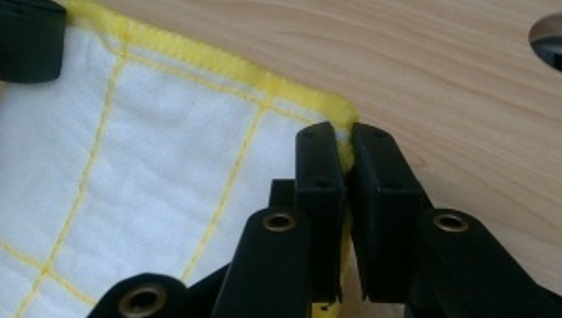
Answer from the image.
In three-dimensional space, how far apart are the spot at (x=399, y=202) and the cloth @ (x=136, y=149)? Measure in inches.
About 3.1 in.
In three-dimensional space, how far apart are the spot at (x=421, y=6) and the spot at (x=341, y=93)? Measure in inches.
About 3.1 in.
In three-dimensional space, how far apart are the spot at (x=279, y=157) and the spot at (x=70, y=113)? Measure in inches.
About 2.7 in.
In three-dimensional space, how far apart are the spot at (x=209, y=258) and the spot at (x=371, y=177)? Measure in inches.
About 2.0 in.
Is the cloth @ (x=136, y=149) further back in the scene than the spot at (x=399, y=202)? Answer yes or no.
Yes.
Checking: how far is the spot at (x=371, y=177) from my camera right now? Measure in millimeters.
About 79 mm.
